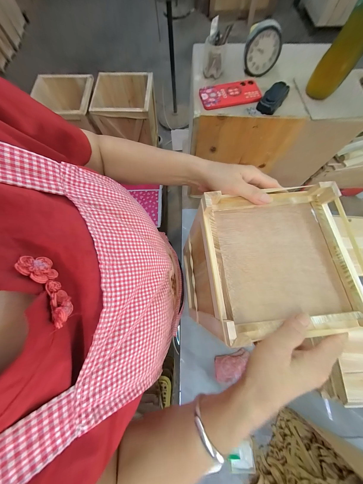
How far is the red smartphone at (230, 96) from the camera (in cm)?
44.2
